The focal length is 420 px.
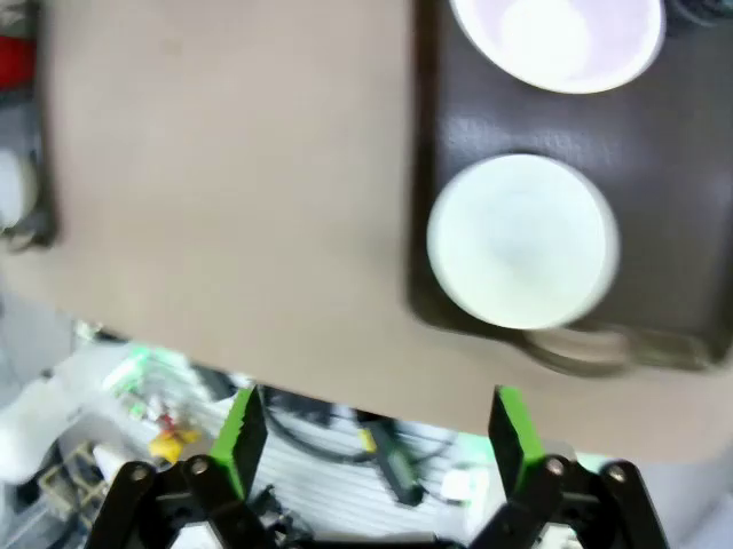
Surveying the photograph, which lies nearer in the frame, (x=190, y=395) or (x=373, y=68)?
(x=373, y=68)

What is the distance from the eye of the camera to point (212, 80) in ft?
1.058

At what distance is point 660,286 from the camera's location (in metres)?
0.274

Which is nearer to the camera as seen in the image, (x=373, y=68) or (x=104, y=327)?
(x=373, y=68)

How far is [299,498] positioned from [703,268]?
77.7cm

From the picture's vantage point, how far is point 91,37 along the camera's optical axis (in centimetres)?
33.7

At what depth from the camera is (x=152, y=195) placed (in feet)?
1.282

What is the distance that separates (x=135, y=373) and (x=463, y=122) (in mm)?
760

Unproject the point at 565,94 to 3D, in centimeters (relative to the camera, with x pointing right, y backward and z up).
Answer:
(13.6, -25.0, 13.3)

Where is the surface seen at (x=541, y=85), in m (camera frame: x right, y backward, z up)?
(0.076, -0.162, 0.089)

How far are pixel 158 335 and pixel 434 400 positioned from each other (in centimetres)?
34.4

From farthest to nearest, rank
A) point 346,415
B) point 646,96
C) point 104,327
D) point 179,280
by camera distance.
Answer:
1. point 346,415
2. point 104,327
3. point 179,280
4. point 646,96

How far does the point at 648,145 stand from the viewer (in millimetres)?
243

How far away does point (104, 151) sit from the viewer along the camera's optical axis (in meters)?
0.390

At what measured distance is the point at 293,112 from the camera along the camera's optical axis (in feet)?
1.033

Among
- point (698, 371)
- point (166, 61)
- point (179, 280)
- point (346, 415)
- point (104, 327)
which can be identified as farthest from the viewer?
point (346, 415)

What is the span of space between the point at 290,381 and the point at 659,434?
380 millimetres

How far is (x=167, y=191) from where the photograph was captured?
38.3cm

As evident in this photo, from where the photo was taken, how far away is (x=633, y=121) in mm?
241

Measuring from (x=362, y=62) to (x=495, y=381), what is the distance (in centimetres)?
28.7

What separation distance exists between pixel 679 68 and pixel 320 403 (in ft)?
1.979

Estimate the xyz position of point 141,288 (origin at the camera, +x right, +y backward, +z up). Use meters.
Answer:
(-0.279, -0.451, -0.007)

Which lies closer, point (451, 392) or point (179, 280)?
point (451, 392)
